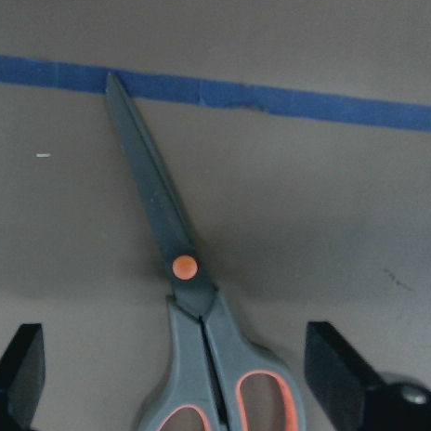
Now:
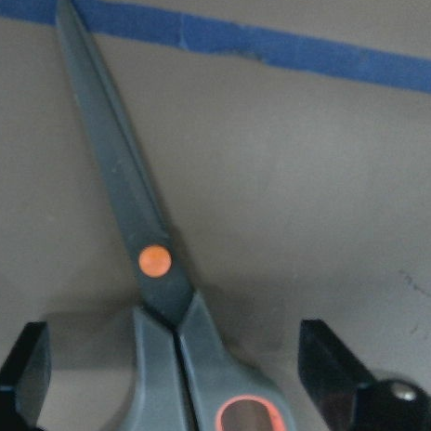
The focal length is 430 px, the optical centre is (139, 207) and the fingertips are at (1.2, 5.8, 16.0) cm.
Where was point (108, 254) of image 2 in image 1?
[147, 256]
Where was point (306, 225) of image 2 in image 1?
[304, 235]
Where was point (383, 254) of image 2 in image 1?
[369, 256]
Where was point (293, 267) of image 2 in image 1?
[294, 269]
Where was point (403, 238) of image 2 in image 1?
[386, 243]
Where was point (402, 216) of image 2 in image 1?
[384, 227]
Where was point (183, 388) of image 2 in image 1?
[209, 364]
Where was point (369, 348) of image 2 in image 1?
[362, 335]
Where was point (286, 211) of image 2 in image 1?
[288, 225]
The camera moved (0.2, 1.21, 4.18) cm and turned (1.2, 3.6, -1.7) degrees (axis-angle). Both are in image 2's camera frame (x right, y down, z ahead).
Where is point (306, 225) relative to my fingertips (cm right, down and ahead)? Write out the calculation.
In image 1: (304, 235)
Lens distortion: small
Corrected for the turn = (304, 235) rotated by (-1.2, -3.6, 1.7) degrees = (273, 248)
Disparity in x = 273 - 306 = -33 px
Pixels from centre = 273 - 139 = 134 px
Depth = (focal length * move right - pixels from centre * move ahead) / disparity = (430 * 0.2 - 134 * 4.18) / (-33) = (86 - 560.12) / (-33) = -474.12 / (-33) = 14.4 cm
Right of the camera = (x - centre x) * depth / focal length = (306 - 139) * 14.4 / 430 = 5.6 cm
Down from the camera = (y - centre y) * depth / focal length = (225 - 207) * 14.4 / 430 = 0.6 cm
From the fingertips = (right, down, depth) - fingertips = (5.6, 0.6, 14.4) - (1.2, 5.8, 16.0) = (4.4, -5.2, -1.6) cm
Is that point where the fingertips would close? no
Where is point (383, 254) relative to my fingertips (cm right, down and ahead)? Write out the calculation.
In image 1: (369, 256)
Lens distortion: small
Corrected for the turn = (369, 256) rotated by (-1.2, -3.6, 1.7) degrees = (334, 270)
Disparity in x = 334 - 383 = -49 px
Pixels from centre = 334 - 139 = 195 px
Depth = (focal length * move right - pixels from centre * move ahead) / disparity = (430 * 0.2 - 195 * 4.18) / (-49) = (86 - 815.1) / (-49) = -729.1 / (-49) = 14.9 cm
Right of the camera = (x - centre x) * depth / focal length = (383 - 139) * 14.9 / 430 = 8.5 cm
Down from the camera = (y - centre y) * depth / focal length = (254 - 207) * 14.9 / 430 = 1.6 cm
From the fingertips = (right, down, depth) - fingertips = (8.5, 1.6, 14.9) - (1.2, 5.8, 16.0) = (7.3, -4.2, -1.1) cm
Is that point where the fingertips would close? no
